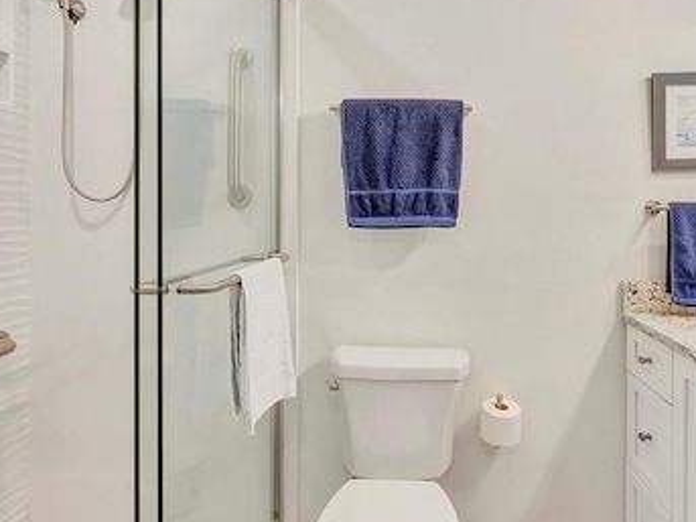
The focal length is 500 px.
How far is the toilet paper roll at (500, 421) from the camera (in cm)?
153.3
